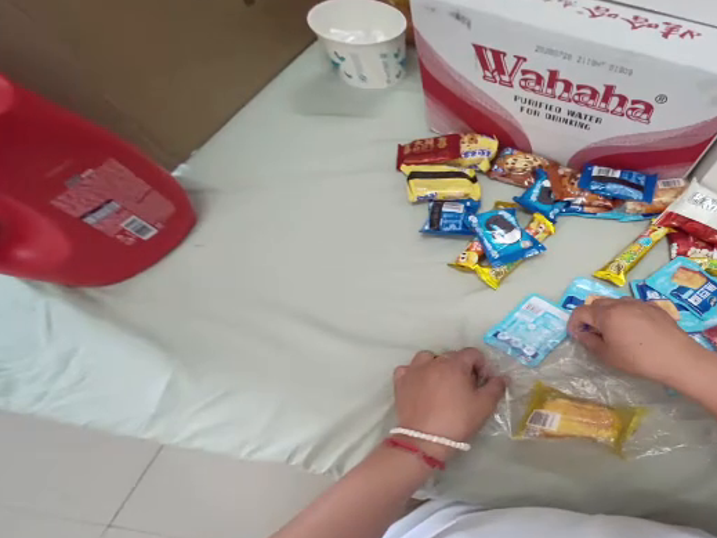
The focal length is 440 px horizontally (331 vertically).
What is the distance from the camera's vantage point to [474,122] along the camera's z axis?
1.844 ft

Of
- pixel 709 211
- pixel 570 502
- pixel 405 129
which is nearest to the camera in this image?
pixel 570 502

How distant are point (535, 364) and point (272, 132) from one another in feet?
1.648

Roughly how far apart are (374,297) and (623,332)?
0.877 ft

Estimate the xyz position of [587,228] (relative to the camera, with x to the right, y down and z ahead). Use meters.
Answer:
(0.263, -0.071, 0.485)

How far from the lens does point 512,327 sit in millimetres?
426

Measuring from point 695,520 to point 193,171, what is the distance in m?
0.723

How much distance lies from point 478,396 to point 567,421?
8.7 cm

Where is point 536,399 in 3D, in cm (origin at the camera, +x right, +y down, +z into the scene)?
(15.5, 15.8, 36.6)

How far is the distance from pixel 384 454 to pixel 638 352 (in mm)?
219

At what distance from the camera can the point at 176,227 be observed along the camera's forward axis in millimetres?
563

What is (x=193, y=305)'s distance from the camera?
1.754 ft

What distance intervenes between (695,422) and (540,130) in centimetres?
46.7

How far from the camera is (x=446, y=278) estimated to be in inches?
18.99

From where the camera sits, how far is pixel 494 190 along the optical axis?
53.8 centimetres

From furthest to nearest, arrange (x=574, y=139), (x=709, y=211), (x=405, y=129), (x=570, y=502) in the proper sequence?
(x=405, y=129) → (x=574, y=139) → (x=709, y=211) → (x=570, y=502)

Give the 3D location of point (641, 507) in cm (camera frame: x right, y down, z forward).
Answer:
(23.7, 28.3, 30.0)

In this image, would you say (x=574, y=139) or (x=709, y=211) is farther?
(x=574, y=139)

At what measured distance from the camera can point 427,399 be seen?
34.2cm

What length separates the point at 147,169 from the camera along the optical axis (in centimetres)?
52.4

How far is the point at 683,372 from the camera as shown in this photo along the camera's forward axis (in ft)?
0.836

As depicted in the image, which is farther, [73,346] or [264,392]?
[73,346]
